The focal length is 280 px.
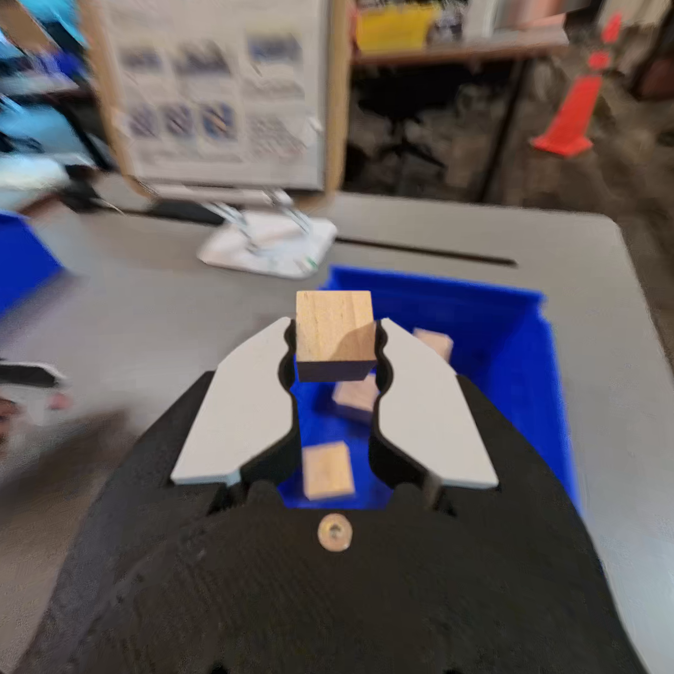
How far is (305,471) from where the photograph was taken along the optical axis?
246 millimetres

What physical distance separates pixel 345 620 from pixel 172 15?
0.504 meters

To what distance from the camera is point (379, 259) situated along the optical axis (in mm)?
478

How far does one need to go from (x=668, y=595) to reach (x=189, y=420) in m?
0.358

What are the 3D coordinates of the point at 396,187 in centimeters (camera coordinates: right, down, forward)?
(43.2, -108.0, 204.0)

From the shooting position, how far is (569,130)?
2.071 m

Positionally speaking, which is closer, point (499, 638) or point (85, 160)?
point (499, 638)

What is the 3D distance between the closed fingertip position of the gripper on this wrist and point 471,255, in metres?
0.407

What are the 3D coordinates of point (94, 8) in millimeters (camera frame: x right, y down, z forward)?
(-282, -383, 330)

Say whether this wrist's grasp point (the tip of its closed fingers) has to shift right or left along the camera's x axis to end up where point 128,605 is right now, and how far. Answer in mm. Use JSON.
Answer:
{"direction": "left", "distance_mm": 30}

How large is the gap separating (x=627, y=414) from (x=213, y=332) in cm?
49.7

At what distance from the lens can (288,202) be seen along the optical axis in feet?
1.171

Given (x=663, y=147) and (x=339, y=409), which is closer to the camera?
(x=339, y=409)

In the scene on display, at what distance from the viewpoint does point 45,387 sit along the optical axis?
25.8cm

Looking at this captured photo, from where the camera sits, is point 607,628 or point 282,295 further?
point 282,295

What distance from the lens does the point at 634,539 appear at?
230mm

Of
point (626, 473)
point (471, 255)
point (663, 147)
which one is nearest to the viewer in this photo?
point (626, 473)

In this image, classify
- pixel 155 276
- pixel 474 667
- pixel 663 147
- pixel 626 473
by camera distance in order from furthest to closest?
pixel 663 147, pixel 155 276, pixel 626 473, pixel 474 667

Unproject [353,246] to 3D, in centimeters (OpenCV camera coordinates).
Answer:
(2.9, -16.2, 50.8)

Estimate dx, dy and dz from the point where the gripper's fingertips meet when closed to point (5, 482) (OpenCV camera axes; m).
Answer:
(-0.352, 0.162, 0.155)

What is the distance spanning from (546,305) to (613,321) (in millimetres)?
76

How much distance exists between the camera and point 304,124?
31.1 cm

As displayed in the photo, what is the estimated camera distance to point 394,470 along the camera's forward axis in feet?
0.236

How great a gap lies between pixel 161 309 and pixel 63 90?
2523 mm

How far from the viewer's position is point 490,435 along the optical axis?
74 mm

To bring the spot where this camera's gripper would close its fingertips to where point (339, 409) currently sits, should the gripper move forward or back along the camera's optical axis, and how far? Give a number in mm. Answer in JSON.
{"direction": "forward", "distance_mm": 148}

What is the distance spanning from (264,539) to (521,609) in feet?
0.136
